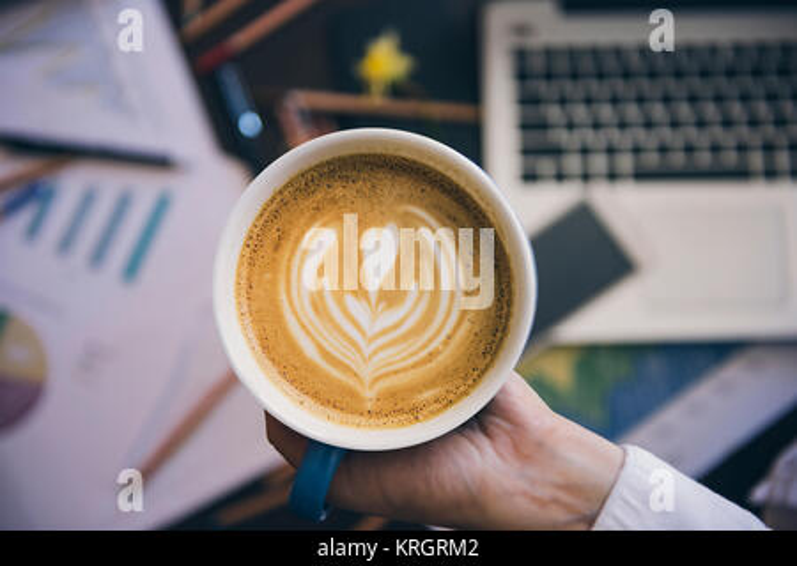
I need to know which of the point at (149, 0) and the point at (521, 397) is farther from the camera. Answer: The point at (149, 0)
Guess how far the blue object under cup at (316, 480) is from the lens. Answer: 0.243 meters
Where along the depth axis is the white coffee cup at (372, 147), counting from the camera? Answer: 0.250 meters
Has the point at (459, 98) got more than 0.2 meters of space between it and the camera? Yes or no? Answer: Yes
